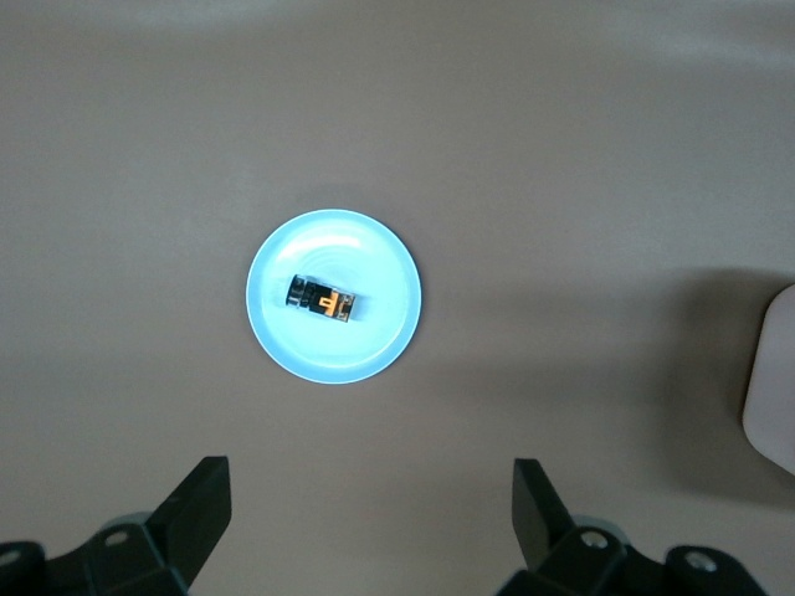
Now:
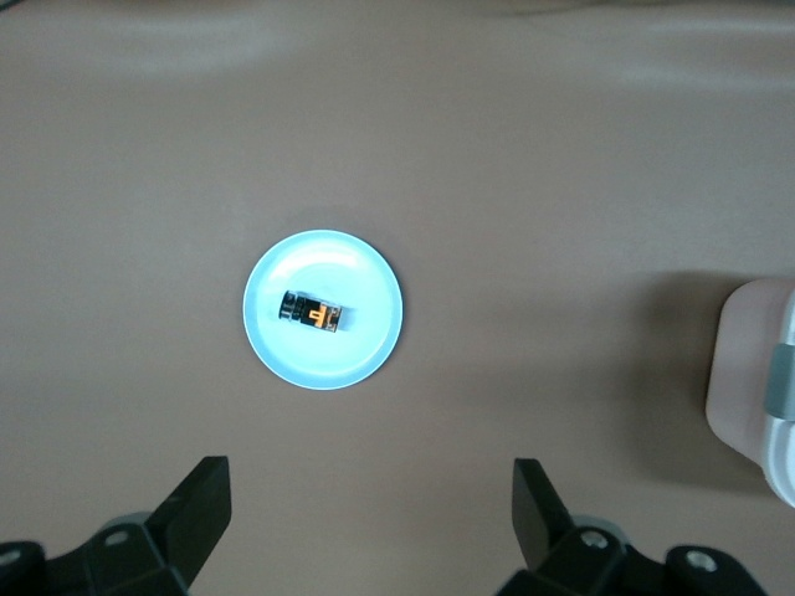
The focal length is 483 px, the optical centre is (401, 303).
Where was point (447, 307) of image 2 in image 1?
[469, 298]
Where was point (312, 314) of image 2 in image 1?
[322, 302]
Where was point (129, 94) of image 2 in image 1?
[125, 51]
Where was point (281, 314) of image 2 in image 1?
[288, 301]
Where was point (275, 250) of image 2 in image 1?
[283, 230]
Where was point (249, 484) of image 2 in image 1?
[248, 482]
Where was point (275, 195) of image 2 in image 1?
[284, 169]
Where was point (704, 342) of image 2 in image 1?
[745, 345]
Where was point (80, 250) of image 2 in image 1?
[68, 222]
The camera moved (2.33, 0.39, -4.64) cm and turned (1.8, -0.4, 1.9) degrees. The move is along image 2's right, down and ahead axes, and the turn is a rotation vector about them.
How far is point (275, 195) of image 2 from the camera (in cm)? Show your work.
Same point in image 1: (284, 169)
Lens distortion: small
Without the rotation = (284, 169) rotated by (-1.8, 0.4, -1.9) degrees = (284, 189)
Parallax in x = 284 − 275 = 9 px, too small to triangulate
Estimated depth ≈ 57.0 cm
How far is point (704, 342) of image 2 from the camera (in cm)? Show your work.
Same point in image 1: (745, 345)
Lens distortion: small
Without the rotation = (745, 345) rotated by (-1.8, 0.4, -1.9) degrees = (753, 349)
Parallax in x = 753 − 704 = 49 px
Pixels from centre = 753 − 401 = 352 px
Depth = (focal length × move right − pixels from centre × move ahead) / parallax = (483 × 2.33 − 352 × (-4.64)) / 49 = (1125.39 − (-1633.28)) / 49 = 2758.67 / 49 = 56.3 cm
